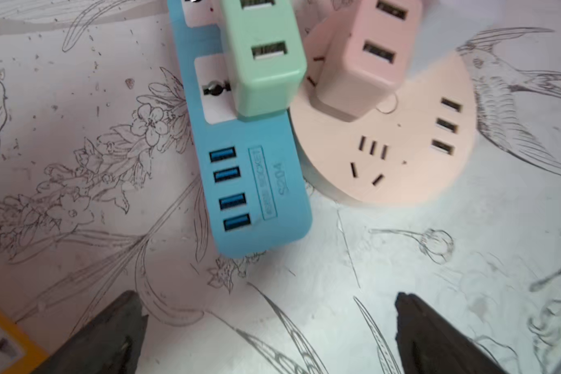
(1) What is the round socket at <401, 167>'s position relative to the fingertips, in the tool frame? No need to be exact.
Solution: 0.07 metres right, 0.02 metres up, 0.06 metres forward
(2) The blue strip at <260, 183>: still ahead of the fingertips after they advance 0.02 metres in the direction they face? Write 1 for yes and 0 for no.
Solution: 1
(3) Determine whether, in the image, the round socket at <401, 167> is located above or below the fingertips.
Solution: above
